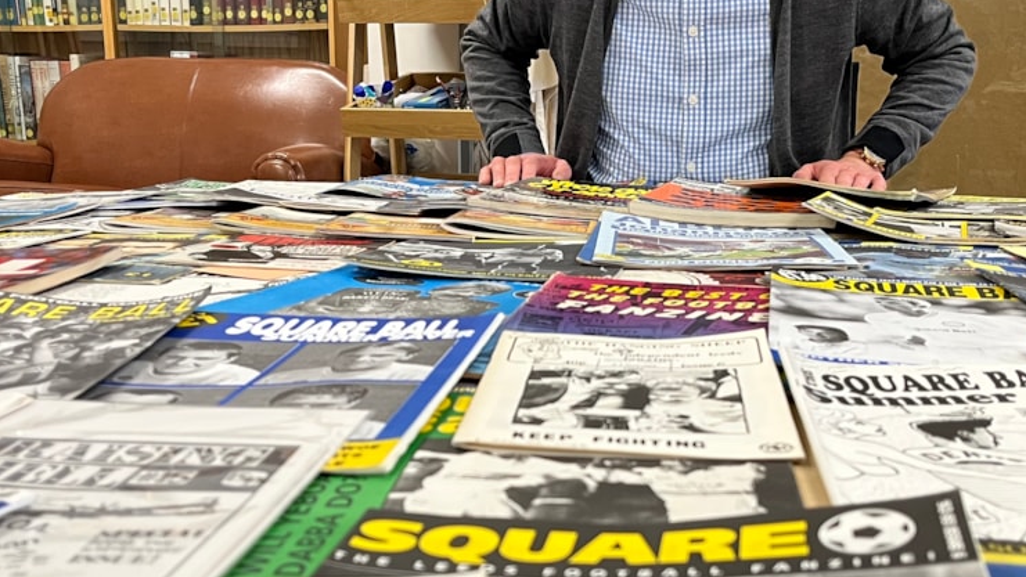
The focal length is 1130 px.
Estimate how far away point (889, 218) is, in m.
1.15
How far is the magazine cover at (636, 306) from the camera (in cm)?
77.0
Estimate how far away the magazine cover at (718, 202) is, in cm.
122.4
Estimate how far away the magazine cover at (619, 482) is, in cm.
47.1
